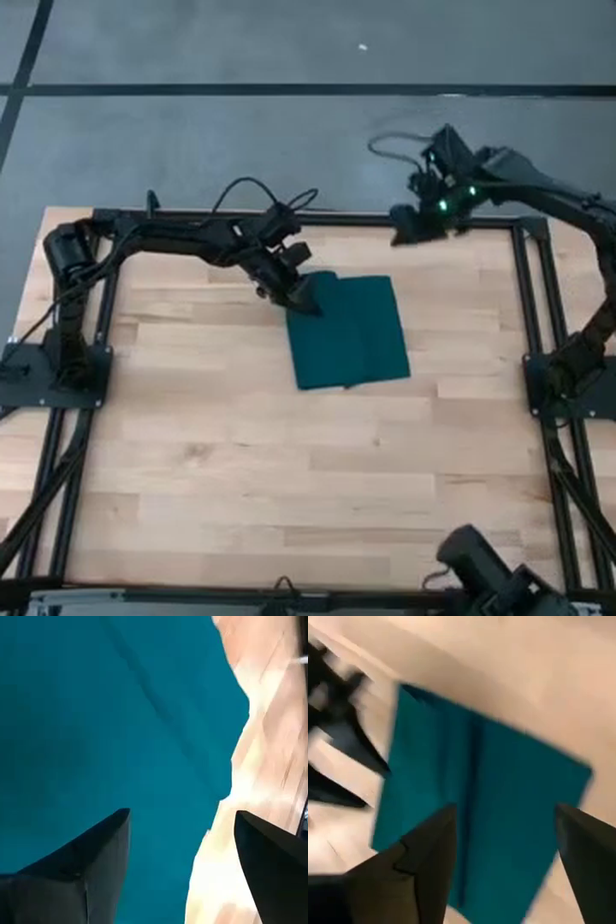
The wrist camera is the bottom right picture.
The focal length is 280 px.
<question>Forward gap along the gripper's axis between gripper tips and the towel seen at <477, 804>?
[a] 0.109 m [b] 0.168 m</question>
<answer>[b] 0.168 m</answer>
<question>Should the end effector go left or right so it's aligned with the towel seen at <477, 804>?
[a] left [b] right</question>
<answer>[a] left</answer>
